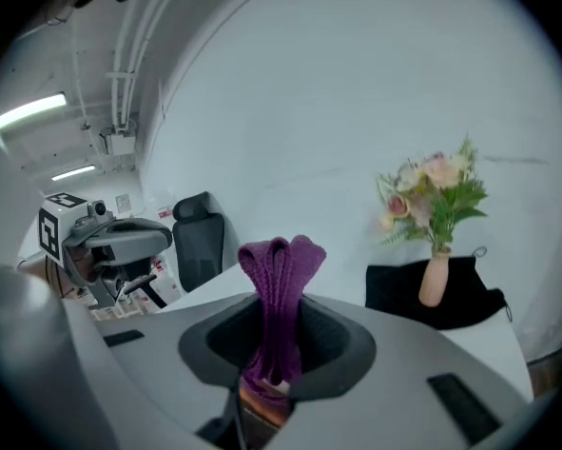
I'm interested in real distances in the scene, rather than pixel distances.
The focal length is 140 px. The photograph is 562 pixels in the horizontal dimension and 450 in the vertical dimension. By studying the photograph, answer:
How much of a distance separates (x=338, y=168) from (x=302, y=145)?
0.143m

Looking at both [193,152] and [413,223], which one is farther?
[193,152]

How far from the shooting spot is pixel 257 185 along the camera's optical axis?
60.1 centimetres

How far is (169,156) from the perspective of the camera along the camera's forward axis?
1.178 meters

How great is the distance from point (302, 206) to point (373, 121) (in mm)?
346

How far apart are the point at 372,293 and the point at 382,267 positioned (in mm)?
125

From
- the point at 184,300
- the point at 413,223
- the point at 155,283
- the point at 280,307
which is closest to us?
the point at 280,307

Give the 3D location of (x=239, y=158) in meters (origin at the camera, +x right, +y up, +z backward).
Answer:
(-0.196, 0.309, -0.617)

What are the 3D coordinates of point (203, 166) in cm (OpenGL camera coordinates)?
(-49.5, 36.9, -82.0)

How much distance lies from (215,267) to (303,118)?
0.887 m

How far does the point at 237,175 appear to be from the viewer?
25.83 inches

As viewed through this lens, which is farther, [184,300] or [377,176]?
[184,300]

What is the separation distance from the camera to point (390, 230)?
204 mm

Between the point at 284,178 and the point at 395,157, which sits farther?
the point at 284,178

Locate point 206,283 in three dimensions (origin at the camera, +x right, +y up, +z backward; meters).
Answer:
(-0.296, -0.236, -0.518)

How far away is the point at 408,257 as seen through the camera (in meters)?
0.343

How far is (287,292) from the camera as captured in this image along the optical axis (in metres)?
0.090

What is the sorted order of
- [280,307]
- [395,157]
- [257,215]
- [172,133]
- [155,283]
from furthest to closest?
[155,283], [172,133], [257,215], [395,157], [280,307]

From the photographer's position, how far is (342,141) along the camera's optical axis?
35.7cm

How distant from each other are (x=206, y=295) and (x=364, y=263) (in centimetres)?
55.4

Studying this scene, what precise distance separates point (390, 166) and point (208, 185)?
926 millimetres

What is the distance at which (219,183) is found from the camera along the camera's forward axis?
763mm

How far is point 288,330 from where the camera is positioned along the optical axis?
0.086m
